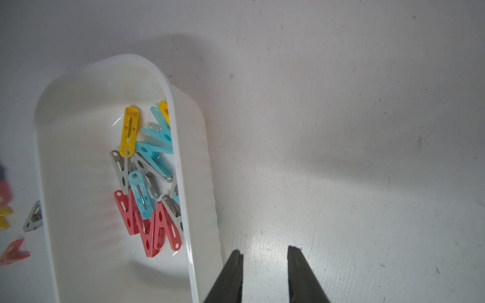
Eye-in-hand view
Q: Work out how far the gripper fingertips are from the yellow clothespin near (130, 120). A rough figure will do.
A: Right now, the yellow clothespin near (130, 120) is 0.19 m from the gripper tips.
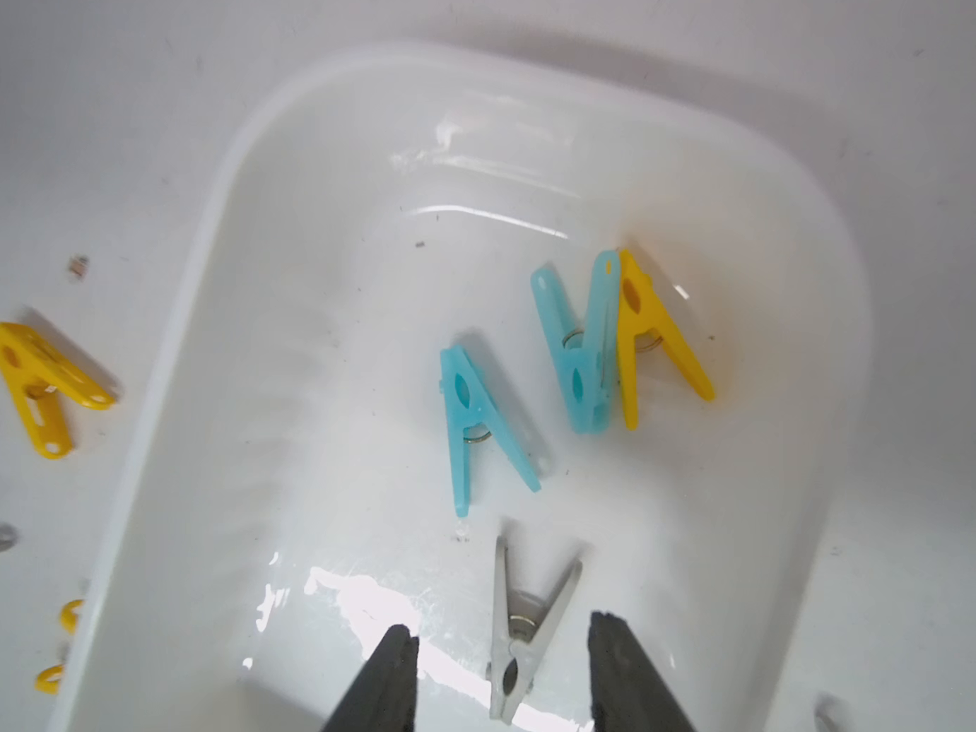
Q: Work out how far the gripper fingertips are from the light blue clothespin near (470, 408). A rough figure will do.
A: Right now, the light blue clothespin near (470, 408) is 0.08 m from the gripper tips.
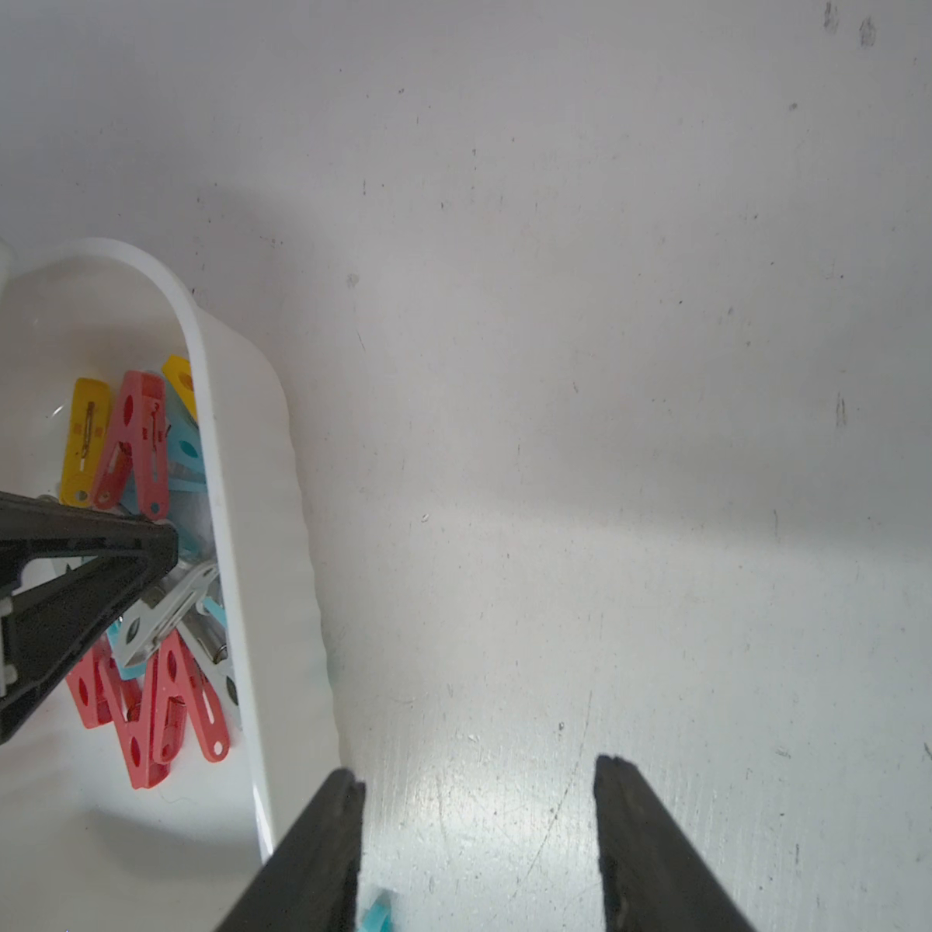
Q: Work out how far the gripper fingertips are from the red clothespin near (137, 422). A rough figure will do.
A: Right now, the red clothespin near (137, 422) is 0.18 m from the gripper tips.
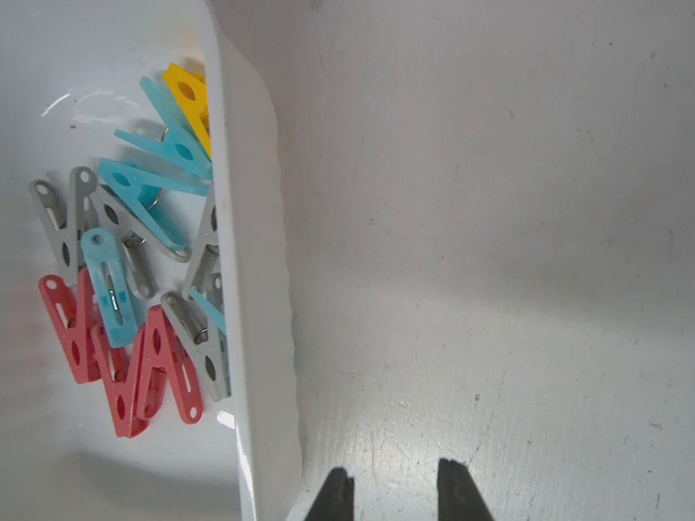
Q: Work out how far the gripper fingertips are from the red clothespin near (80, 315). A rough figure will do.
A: Right now, the red clothespin near (80, 315) is 0.17 m from the gripper tips.
